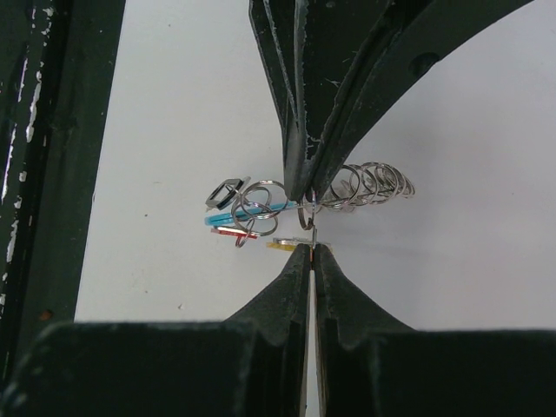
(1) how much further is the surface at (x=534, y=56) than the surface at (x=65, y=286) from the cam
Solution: Approx. 12.1 centimetres.
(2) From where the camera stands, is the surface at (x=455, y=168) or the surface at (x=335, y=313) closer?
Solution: The surface at (x=335, y=313).
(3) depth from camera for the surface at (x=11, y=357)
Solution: Approx. 27.2 centimetres.
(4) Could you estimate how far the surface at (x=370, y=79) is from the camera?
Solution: Approx. 10.4 centimetres.
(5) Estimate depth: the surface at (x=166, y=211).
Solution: Approx. 29.1 centimetres.
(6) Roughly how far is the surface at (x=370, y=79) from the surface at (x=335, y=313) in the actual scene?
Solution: Approx. 6.5 centimetres.
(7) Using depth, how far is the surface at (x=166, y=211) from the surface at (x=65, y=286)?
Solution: Approx. 8.7 centimetres.
